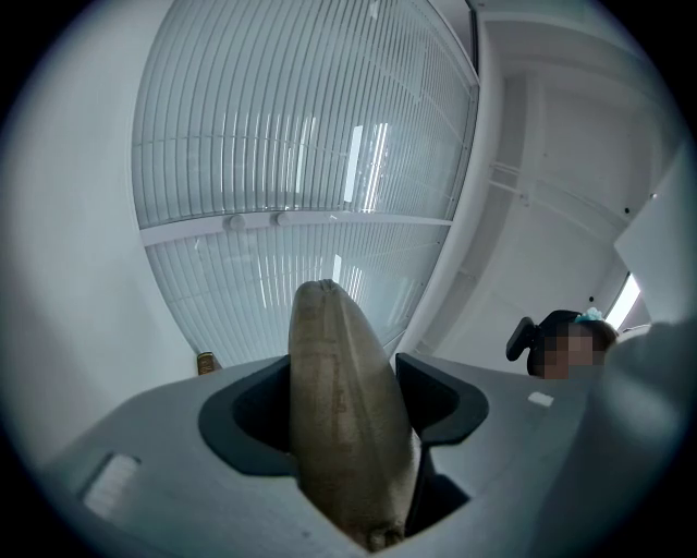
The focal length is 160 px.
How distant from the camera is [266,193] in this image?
31.7cm

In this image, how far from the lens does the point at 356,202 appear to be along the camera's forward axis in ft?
1.608

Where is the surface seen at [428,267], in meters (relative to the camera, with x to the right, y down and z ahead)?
(0.658, -0.067, 1.273)

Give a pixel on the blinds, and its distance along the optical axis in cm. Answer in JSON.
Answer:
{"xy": [305, 164], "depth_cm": 33.8}

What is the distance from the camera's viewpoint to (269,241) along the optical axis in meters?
0.378

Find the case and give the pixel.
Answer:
(338,371)

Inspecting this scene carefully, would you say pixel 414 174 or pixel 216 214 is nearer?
pixel 216 214

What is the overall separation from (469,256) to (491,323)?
97.2cm

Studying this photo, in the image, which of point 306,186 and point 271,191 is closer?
point 271,191

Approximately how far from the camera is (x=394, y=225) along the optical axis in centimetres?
69.0

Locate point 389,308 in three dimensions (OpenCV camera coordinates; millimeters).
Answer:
(284, 231, 1110)

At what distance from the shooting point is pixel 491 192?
1.487 m

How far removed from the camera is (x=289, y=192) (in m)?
0.349

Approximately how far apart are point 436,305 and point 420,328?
411 millimetres

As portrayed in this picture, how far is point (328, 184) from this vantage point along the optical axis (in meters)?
0.404

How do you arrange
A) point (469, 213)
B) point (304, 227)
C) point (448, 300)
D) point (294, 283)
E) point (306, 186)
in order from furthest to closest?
point (448, 300) > point (469, 213) > point (294, 283) > point (304, 227) > point (306, 186)

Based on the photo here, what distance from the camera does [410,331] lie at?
1.793m

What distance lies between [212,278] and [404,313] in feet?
4.578

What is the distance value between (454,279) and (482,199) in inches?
44.70
